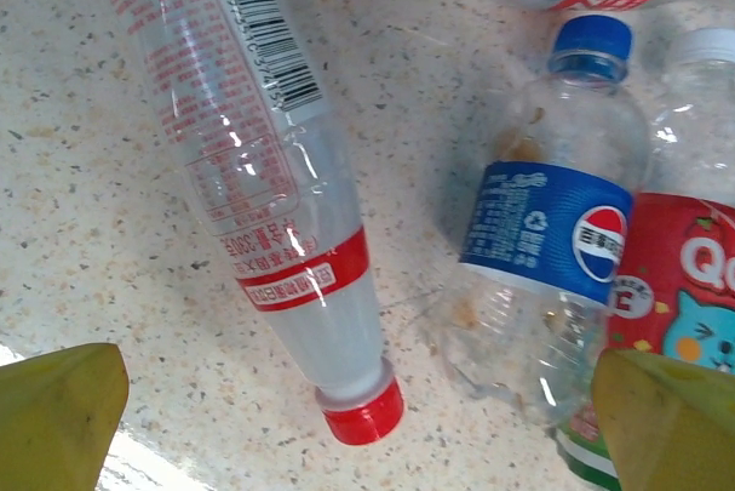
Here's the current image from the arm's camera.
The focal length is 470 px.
If a robot asked for the item further left, in the camera's view, chose wrongly, which did it take, the blue-capped Pepsi bottle at pixel (547,252) or the cartoon-labelled bottle at pixel (681,291)?
The cartoon-labelled bottle

To keep the blue-capped Pepsi bottle at pixel (547,252) from colliding with the cartoon-labelled bottle at pixel (681,291), which sideways direction in the image should it not be moved, right or left?
Right

